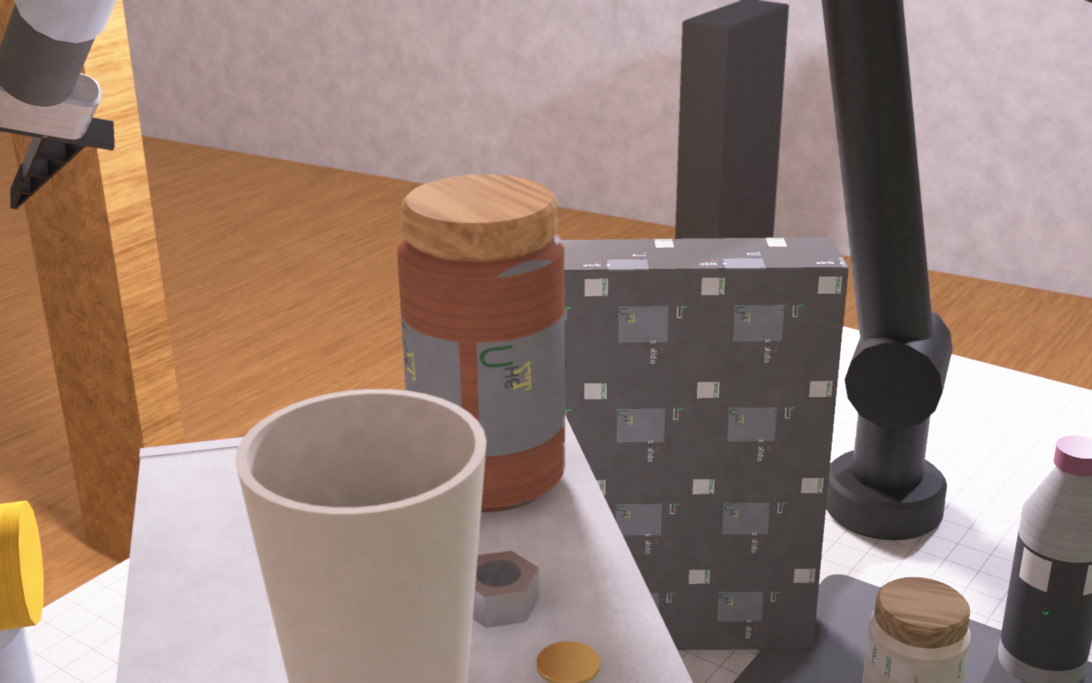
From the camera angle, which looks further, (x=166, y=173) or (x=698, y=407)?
(x=166, y=173)

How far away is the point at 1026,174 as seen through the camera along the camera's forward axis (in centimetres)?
353.4

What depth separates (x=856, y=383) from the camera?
1.037 m

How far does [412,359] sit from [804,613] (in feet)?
1.666

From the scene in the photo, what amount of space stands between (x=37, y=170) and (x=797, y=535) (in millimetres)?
587

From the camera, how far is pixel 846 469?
1111 millimetres

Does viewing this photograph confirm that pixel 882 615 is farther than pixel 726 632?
No

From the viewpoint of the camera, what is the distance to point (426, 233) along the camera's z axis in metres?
0.497

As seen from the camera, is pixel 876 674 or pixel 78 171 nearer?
pixel 876 674

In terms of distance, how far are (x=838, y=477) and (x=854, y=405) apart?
3.20 inches

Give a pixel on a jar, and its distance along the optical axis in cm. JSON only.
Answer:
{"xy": [490, 321], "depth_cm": 50.3}

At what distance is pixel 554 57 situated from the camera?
4.061 metres

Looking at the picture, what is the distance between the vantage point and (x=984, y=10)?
342.7 cm

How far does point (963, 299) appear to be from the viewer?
3.578m

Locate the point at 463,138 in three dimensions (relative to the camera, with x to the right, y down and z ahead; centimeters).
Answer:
(-26.4, -65.0, 433.1)

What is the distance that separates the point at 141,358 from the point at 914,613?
5.634 feet

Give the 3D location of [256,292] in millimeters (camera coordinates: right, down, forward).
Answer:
(-786, -133, 3663)

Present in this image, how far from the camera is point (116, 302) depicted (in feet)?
7.252
